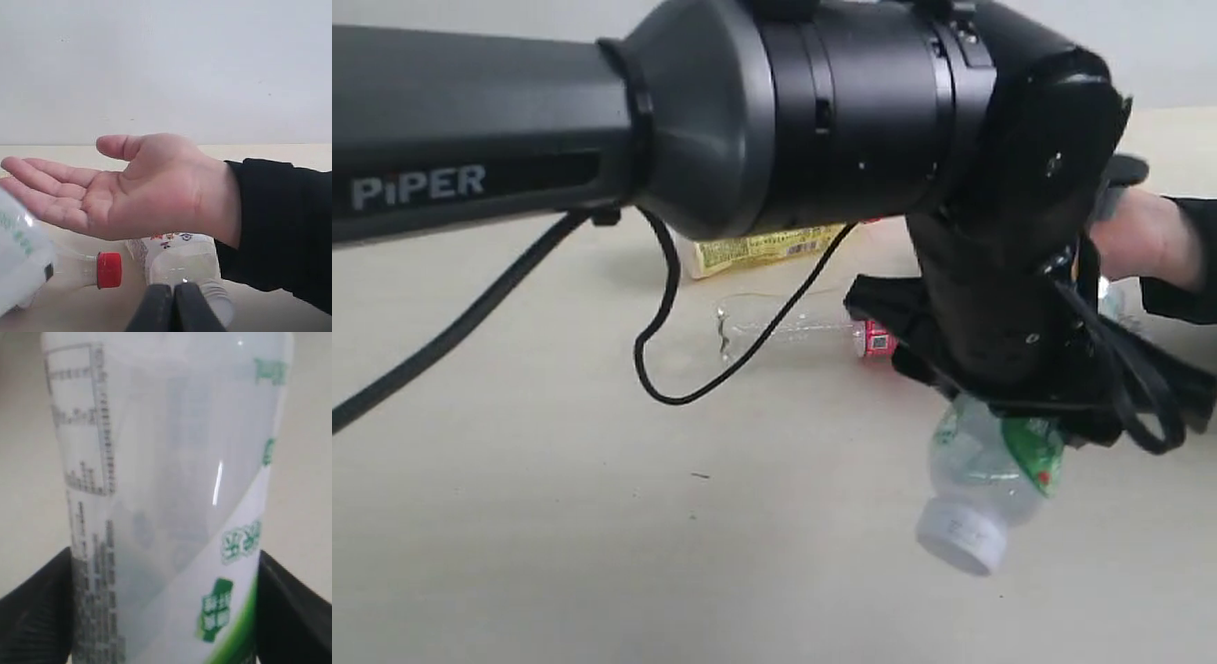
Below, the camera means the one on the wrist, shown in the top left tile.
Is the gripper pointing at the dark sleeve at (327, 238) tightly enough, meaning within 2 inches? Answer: Nope.
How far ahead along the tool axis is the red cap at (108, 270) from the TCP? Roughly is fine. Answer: Roughly 0.22 metres ahead of the tips.
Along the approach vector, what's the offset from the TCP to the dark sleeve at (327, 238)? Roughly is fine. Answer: Around 0.13 metres to go.
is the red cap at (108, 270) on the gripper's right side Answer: Nope.
